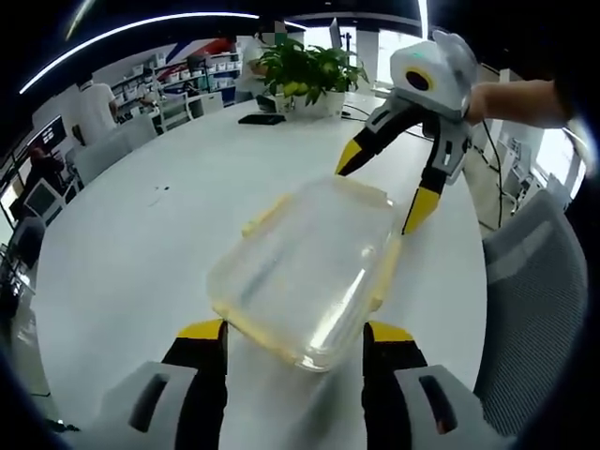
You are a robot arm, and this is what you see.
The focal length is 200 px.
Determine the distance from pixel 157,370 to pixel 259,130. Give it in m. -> ~0.616 metres
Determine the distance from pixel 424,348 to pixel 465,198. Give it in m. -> ~0.357 metres
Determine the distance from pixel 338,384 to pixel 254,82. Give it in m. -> ~1.596 metres
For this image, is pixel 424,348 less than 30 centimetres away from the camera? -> yes
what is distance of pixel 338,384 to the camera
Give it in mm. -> ~128 millimetres
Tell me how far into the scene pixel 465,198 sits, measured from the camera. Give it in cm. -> ~31.5 centimetres
